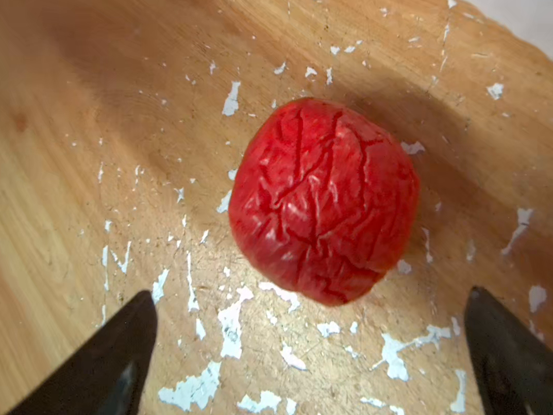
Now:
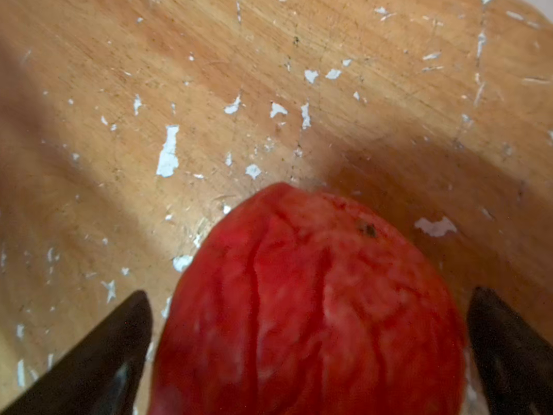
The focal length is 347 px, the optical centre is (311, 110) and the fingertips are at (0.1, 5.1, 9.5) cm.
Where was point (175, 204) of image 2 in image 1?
[233, 134]
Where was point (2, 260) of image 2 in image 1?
[99, 174]
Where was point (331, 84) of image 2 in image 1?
[348, 55]
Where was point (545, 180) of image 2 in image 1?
[482, 117]
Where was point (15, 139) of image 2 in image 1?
[120, 90]
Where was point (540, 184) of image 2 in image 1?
[479, 120]
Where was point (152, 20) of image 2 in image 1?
[228, 12]
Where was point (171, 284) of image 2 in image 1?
[225, 189]
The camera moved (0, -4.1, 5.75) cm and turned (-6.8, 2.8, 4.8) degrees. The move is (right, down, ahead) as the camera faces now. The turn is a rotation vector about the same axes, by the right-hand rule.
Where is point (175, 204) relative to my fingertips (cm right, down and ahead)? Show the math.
In image 1: (233, 134)
Lens distortion: small
With the camera's turn undone = (233, 134) rotated by (6.8, -2.8, -4.8) degrees = (216, 100)
Parallax in y = 100 − 204 = -104 px
Pixels from centre = 100 − 110 = -10 px
Depth = (focal length × move down − pixels from centre × move ahead) / parallax = (347 × (-4.1) − (-10) × 5.75) / (-104) = (-1422.7 − (-57.5)) / (-104) = -1365.2 / (-104) = 13.1 cm
Right of the camera ≈ -5.2 cm
Down from the camera ≈ 3.3 cm
From the fingertips = (right, down, depth) − fingertips = (-5.2, 3.3, 13.1) − (0.1, 5.1, 9.5) = (-5.3, -1.8, 3.6) cm
Between the fingers? no
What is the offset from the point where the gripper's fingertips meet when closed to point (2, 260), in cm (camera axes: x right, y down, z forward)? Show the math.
In image 1: (99, 174)
Lens distortion: small
With the camera's turn undone = (99, 174) rotated by (6.8, -2.8, -4.8) degrees = (84, 152)
Parallax in y = 152 − 260 = -108 px
Pixels from centre = 152 − 110 = 42 px
Depth = (focal length × move down − pixels from centre × move ahead) / parallax = (347 × (-4.1) − 42 × 5.75) / (-108) = (-1422.7 − 241.5) / (-108) = -1664.2 / (-108) = 15.4 cm
Right of the camera ≈ -13.8 cm
Down from the camera ≈ 6.3 cm
From the fingertips = (right, down, depth) − fingertips = (-13.8, 6.3, 15.4) − (0.1, 5.1, 9.5) = (-13.9, 1.2, 5.9) cm
Between the fingers? no
